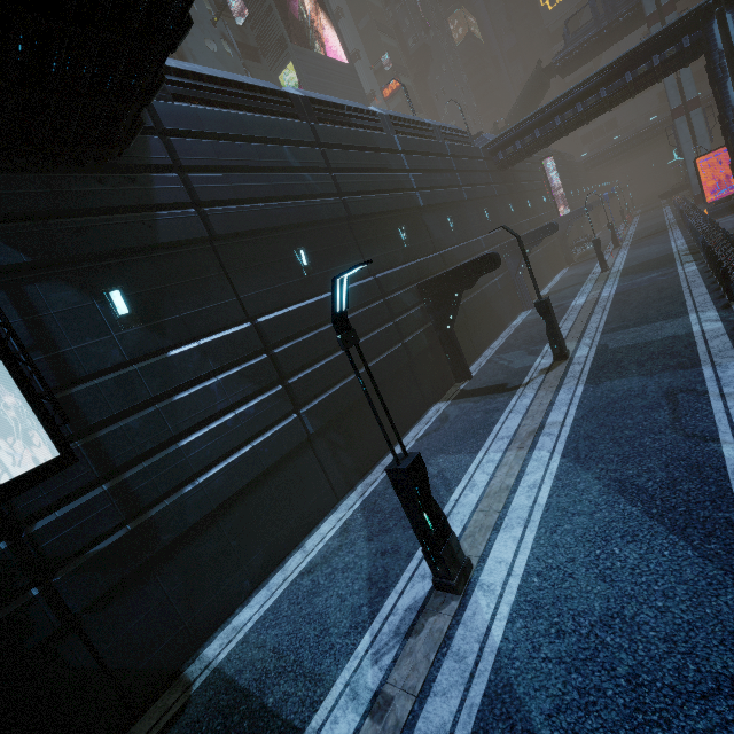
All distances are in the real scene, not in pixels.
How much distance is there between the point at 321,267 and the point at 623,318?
13.1 metres

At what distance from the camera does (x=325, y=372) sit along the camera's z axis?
1148cm

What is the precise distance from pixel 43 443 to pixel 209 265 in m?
5.34

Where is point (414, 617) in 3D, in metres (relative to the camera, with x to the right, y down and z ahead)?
(0.81, 4.27, 6.26)

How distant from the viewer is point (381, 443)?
1298cm

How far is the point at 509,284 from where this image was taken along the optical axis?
2577cm

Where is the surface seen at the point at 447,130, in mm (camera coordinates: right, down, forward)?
(5322, -15588, 24156)

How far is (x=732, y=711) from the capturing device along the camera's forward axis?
365 centimetres

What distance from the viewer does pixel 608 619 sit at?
4914mm

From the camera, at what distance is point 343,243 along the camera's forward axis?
13711mm

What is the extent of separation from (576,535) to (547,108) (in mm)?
29555

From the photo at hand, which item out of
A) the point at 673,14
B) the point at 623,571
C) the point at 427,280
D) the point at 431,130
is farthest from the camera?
the point at 673,14

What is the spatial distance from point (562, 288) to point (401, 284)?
60.6ft

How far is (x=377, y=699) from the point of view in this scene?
519cm

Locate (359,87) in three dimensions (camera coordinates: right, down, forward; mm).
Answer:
(-762, -28535, 37500)

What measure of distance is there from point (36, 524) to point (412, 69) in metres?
88.3

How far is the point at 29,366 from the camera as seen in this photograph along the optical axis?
254 inches

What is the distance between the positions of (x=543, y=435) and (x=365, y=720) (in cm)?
746

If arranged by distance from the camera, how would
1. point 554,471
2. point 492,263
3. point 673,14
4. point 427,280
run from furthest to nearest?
point 673,14
point 427,280
point 492,263
point 554,471

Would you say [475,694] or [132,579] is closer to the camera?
[475,694]

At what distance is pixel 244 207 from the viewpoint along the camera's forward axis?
10562 mm

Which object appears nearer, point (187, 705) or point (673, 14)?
point (187, 705)

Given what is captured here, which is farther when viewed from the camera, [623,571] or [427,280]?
[427,280]
